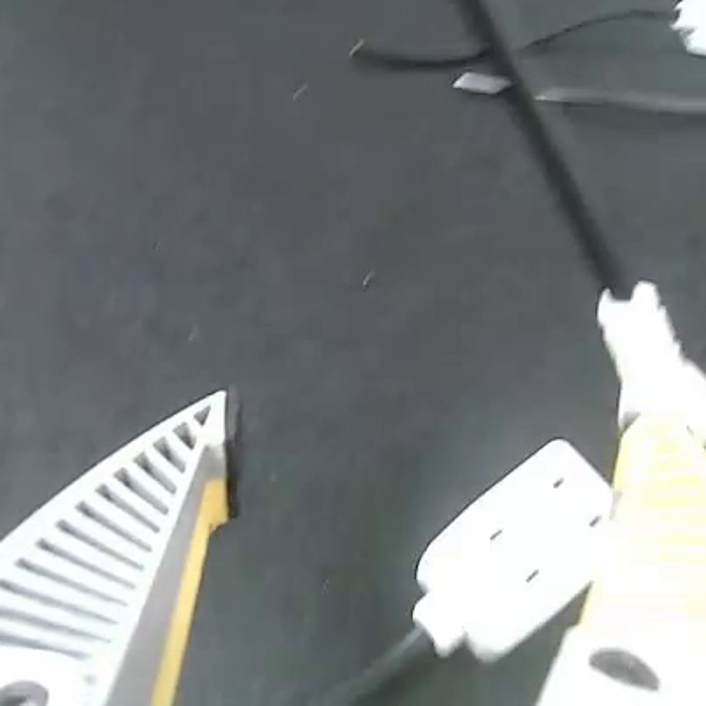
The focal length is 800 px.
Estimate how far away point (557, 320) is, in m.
0.244
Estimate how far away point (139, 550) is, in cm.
9.0
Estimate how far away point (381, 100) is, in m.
0.288
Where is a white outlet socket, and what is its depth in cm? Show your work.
Pixel: (508, 545)
Endpoints: (427, 631), (605, 483)
Size in pixels = √((605 - 427)² + (631 - 483)²) = 231 px
Real size ≈ 6.3 cm
Distance from the camera = focal length · real size / size in pixels = 800 · 6.3 / 231 = 21.8 cm
